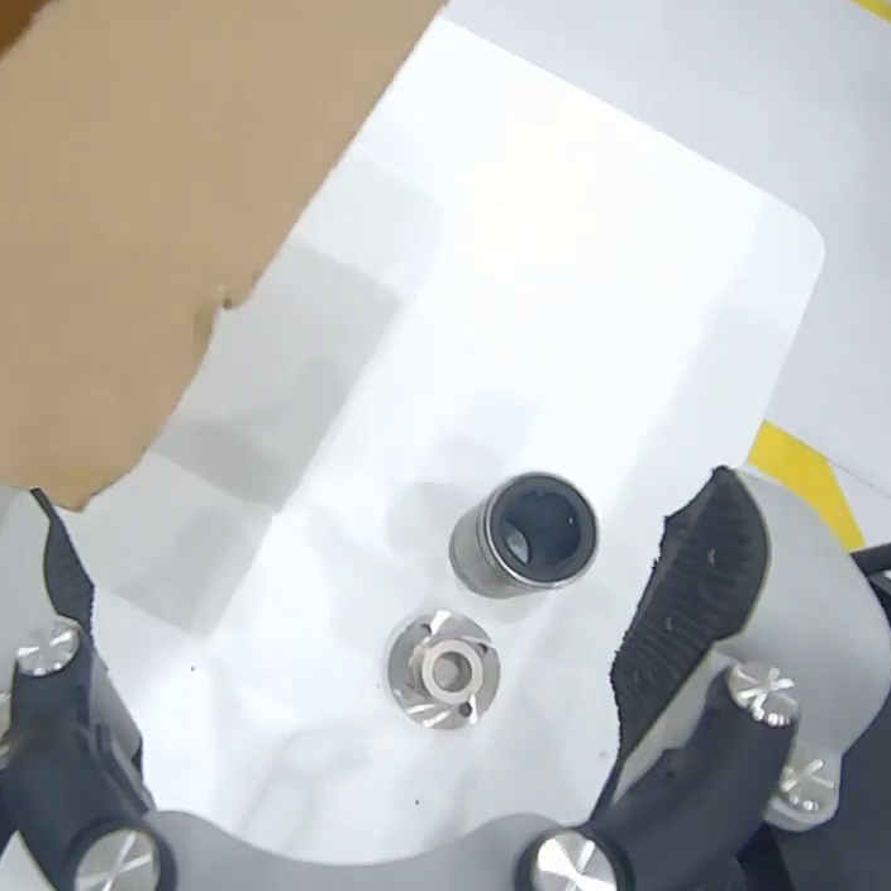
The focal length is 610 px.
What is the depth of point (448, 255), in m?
0.372
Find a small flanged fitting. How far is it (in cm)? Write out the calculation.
Position in the image: (446, 670)
Edges: (401, 629), (484, 712)
Apparent span = sqrt((484 - 401)^2 + (712 - 629)^2) = 117 px
Actual span: about 5.8 cm
Depth = focal length * actual span / apparent span = 610 * 5.8 / 117 = 30.2 cm
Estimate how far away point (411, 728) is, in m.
0.298
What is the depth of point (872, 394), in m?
1.118
